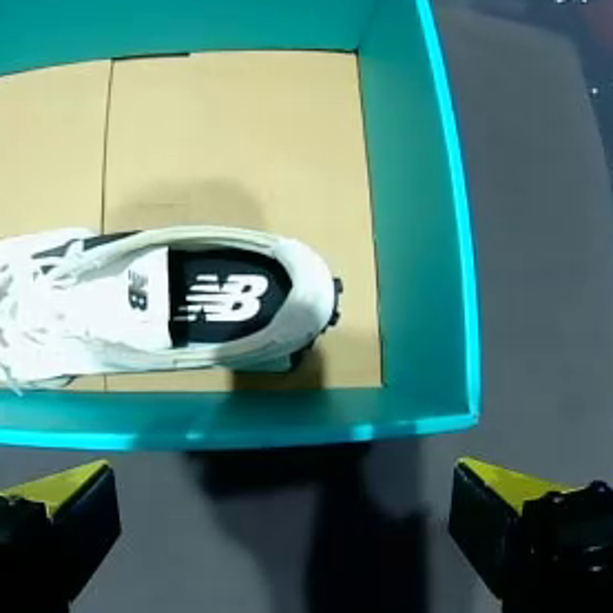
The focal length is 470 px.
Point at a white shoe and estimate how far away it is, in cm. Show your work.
Position in the image: (122, 304)
Endpoints: (122, 233), (132, 372)
Size in pixels = sqrt((132 - 122)^2 + (372 - 233)^2) = 139 px
Actual size ≈ 7.3 cm
Distance from the camera = focal length * actual size / size in pixels = 470 * 7.3 / 139 = 24.7 cm
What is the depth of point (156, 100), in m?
0.348
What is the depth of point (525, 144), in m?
0.396
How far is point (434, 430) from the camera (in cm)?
21.5
